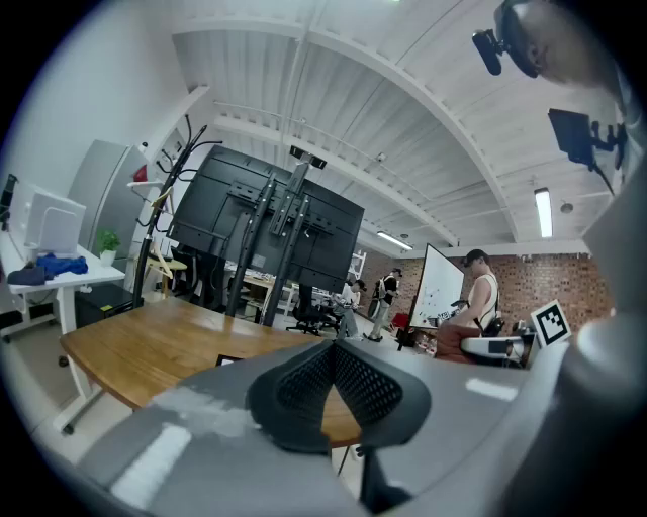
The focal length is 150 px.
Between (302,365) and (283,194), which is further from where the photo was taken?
(283,194)

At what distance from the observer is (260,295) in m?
2.945

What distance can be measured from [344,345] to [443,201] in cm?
290.7

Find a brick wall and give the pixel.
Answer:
(547, 278)

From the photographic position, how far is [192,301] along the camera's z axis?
1230 millimetres

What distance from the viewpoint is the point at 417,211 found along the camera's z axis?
2.439 metres

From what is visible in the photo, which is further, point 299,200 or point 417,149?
point 417,149

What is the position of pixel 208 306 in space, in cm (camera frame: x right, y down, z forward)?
(-114.6, 43.1, 123.4)

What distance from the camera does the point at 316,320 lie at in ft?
7.631

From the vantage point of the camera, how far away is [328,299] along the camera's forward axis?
2.969 m

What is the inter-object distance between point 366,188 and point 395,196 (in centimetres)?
53.1

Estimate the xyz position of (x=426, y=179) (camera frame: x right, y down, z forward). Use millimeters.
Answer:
(1423, -1198, 1817)

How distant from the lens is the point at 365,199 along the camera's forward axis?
2864mm

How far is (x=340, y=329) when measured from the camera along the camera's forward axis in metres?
2.418

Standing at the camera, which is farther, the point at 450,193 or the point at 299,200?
the point at 450,193

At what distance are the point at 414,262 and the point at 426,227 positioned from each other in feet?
3.841

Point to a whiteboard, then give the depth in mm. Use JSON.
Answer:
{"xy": [440, 288], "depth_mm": 1459}

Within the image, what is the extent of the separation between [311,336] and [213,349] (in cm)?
48.9

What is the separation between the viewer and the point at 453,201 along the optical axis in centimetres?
193.1
